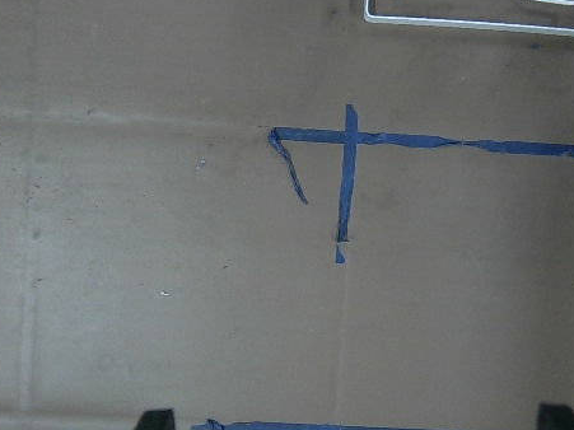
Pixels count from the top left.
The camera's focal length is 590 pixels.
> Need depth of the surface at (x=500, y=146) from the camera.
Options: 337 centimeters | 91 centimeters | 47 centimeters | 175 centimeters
47 centimeters
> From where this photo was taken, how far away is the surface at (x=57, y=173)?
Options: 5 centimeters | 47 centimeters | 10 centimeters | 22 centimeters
47 centimeters
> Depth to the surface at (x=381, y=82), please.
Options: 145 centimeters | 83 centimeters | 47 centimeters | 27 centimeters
47 centimeters
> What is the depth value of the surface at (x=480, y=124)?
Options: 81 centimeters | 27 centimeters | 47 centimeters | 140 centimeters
47 centimeters
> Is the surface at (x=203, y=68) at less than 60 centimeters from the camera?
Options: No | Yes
Yes
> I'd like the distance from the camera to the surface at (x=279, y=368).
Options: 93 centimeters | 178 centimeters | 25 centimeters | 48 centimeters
48 centimeters
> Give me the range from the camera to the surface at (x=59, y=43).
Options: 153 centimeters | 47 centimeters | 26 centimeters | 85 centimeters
47 centimeters
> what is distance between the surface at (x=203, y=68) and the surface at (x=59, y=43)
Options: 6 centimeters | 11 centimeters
11 centimeters
